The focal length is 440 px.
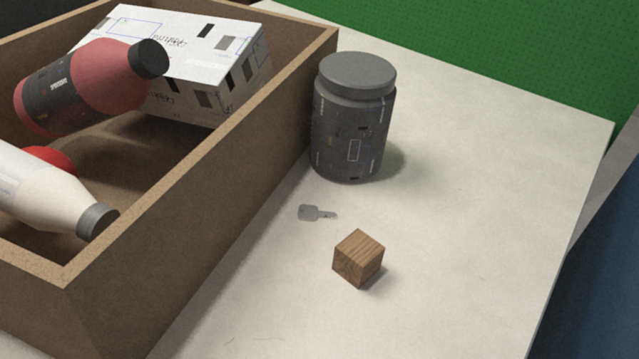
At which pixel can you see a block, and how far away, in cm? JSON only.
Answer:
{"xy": [357, 258], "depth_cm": 35.5}

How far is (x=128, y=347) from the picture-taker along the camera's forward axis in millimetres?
285

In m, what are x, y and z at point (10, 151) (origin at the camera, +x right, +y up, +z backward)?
(-0.231, 0.021, -0.325)

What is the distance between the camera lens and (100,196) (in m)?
0.42

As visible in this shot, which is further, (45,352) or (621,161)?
(621,161)

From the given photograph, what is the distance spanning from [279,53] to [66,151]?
26.1cm

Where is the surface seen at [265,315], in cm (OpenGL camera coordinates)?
(-4.3, -10.7, -34.4)

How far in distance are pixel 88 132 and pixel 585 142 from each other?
61.3cm

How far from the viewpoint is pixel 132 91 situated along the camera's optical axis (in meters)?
0.36

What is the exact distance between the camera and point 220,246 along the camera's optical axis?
370 mm

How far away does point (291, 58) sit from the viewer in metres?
0.52

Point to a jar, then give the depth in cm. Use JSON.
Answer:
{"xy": [351, 115], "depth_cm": 40.8}

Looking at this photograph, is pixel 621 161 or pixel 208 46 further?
pixel 621 161

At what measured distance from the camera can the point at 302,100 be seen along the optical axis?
448 millimetres

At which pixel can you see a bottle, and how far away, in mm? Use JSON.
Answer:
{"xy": [89, 85], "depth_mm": 345}

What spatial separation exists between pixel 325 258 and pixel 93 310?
199 mm

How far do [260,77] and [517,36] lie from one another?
0.40 m

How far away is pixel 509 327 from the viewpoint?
1.156 feet

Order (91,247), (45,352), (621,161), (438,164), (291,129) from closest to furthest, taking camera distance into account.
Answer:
1. (91,247)
2. (45,352)
3. (291,129)
4. (438,164)
5. (621,161)

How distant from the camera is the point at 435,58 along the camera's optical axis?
71.9 cm
